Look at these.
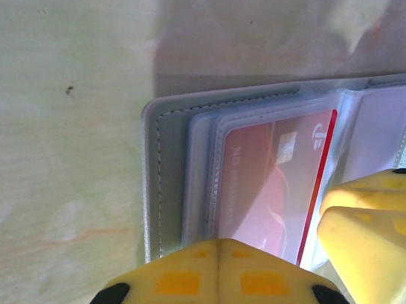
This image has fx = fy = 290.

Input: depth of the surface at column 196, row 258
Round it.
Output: 8 cm.
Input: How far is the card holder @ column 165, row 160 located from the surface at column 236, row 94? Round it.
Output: 3 cm.
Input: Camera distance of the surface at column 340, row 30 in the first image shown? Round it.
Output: 10 cm.
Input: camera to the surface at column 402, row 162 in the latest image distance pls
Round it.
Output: 18 cm.
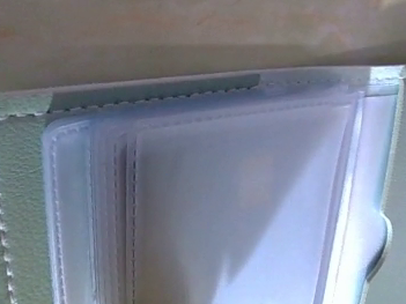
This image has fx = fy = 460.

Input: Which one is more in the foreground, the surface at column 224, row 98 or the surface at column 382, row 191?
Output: The surface at column 224, row 98.
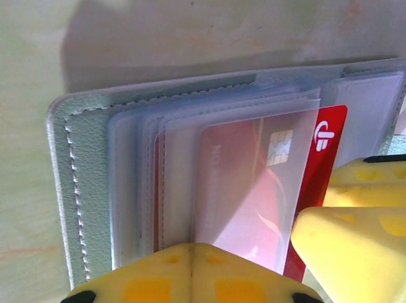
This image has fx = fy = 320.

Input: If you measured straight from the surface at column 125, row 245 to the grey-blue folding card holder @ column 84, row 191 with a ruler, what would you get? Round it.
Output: 2 cm.
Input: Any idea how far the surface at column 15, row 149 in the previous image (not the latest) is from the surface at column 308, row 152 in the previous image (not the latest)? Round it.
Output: 6 cm.
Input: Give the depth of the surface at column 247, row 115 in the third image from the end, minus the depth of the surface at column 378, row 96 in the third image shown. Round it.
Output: -6 cm.
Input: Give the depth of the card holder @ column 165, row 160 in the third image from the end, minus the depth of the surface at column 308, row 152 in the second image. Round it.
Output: -2 cm.
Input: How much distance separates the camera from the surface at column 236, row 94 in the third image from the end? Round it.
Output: 9 cm.
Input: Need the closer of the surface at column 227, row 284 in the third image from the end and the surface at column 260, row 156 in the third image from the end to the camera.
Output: The surface at column 227, row 284 in the third image from the end.
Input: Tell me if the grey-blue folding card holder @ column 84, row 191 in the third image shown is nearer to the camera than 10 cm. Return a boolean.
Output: True
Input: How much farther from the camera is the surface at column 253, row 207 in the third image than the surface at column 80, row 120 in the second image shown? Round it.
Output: 3 cm.
